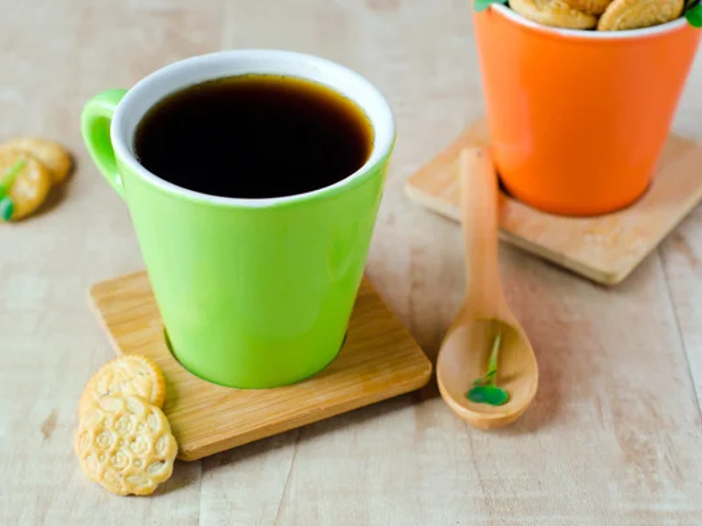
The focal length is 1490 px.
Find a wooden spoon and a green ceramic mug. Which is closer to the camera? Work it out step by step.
Wooden spoon: pixel (485, 314), depth ≈ 52.4 cm
Green ceramic mug: pixel (247, 247), depth ≈ 44.8 cm
Depths: 44.8 < 52.4
Answer: green ceramic mug
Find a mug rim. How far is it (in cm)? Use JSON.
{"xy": [264, 65], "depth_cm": 48.8}
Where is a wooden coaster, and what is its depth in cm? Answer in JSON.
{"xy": [263, 409], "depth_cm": 49.1}
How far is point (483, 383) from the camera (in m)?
0.505
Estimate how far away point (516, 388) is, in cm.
50.4
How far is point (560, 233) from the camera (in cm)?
56.6
